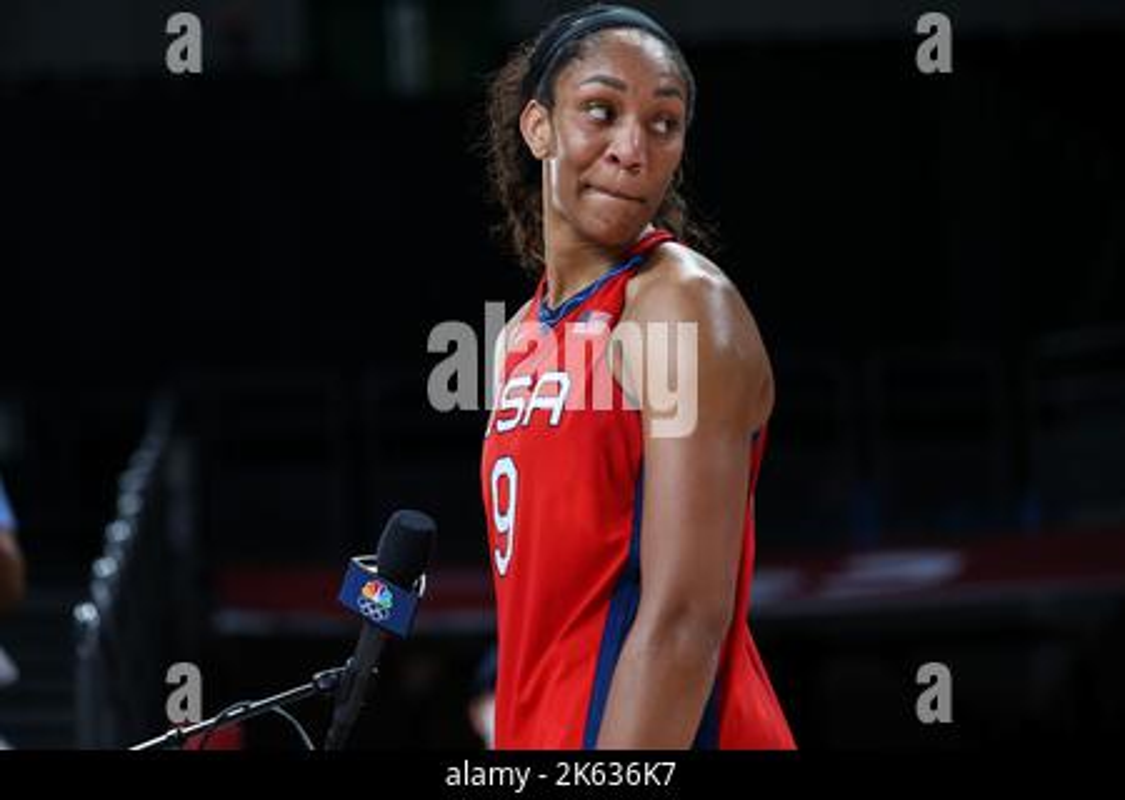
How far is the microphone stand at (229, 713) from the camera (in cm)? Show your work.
Edge pixels: (129, 750), (346, 669)
Real size ≈ 29.2 cm
Apparent size = √((346 - 129)² + (750 - 669)²) = 232 px
Focal length ≈ 4280 px
Depth = focal length × real size / apparent size = 4280 × 29.2 / 232 = 538.7 cm
